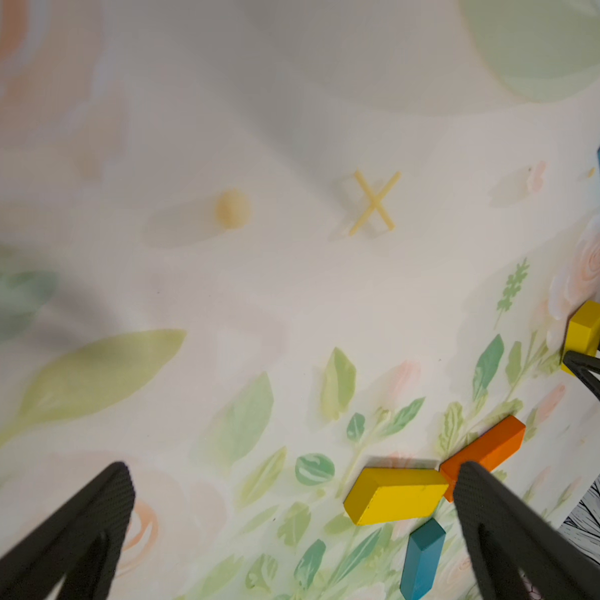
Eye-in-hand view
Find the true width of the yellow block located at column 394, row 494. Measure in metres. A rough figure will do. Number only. 0.04
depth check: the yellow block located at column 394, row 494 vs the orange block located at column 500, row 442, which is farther orange block
